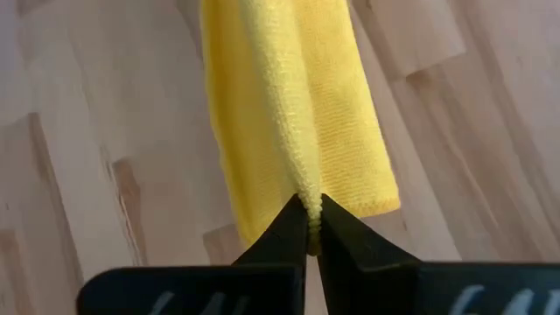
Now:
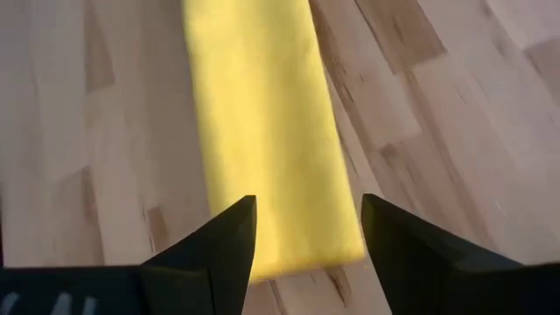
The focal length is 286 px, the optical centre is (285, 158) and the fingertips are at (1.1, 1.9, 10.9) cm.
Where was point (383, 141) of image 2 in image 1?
[413, 65]
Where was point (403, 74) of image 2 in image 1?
out of view
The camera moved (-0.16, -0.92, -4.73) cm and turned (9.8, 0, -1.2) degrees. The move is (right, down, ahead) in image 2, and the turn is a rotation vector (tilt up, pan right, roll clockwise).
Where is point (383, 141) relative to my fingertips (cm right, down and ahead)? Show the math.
Match in image 1: (413, 65)
Lens distortion: small
Corrected for the turn = (413, 65) rotated by (-9.8, 0, 1.2) degrees = (409, 119)
Disparity in x = 409 - 383 = 26 px
Pixels from centre = 409 - 285 = 124 px
Depth = (focal length · move right - pixels from centre · move ahead) / disparity = (286 · (-0.16) - 124 · (-4.73)) / 26 = (-45.76 - (-586.52)) / 26 = 540.76 / 26 = 20.8 cm
Right of the camera = (x - centre x) · depth / focal length = (383 - 285) · 20.8 / 286 = 7.1 cm
Down from the camera = (y - centre y) · depth / focal length = (141 - 158) · 20.8 / 286 = -1.2 cm
From the fingertips = (right, down, depth) - fingertips = (7.1, -1.2, 20.8) - (1.1, 1.9, 10.9) = (6.0, -3.1, 9.9) cm
Between the fingers? no
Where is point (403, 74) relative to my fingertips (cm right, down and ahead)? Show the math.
Match in image 1: out of view, so can't triangulate
Depth ≈ 21.5 cm
Right of the camera ≈ 9.0 cm
Down from the camera ≈ -6.4 cm
From the fingertips = (right, down, depth) - fingertips = (9.0, -6.4, 21.5) - (1.1, 1.9, 10.9) = (7.9, -8.3, 10.6) cm
Between the fingers? no
